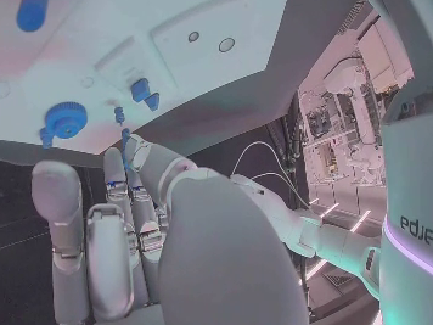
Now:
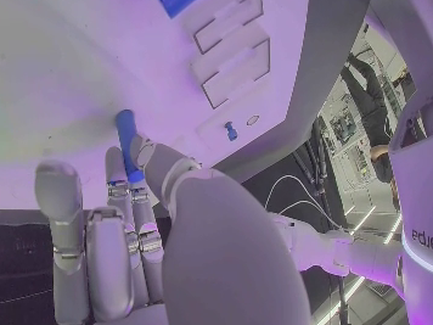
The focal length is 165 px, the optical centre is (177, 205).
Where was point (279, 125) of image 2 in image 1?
[256, 73]
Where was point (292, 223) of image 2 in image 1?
[261, 191]
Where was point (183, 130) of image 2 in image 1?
[132, 30]
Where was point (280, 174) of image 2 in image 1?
[253, 140]
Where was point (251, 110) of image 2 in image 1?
[225, 30]
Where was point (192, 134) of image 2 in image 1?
[145, 40]
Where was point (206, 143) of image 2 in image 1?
[164, 62]
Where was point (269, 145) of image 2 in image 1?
[243, 101]
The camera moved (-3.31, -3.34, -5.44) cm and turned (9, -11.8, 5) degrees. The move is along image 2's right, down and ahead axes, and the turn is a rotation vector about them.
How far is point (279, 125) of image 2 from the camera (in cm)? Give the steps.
Same point in image 1: (256, 73)
Lens distortion: too large to triangulate
Depth: about 30.7 cm
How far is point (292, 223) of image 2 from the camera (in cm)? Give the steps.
Same point in image 1: (261, 191)
Lens distortion: too large to triangulate
Depth: about 36.0 cm
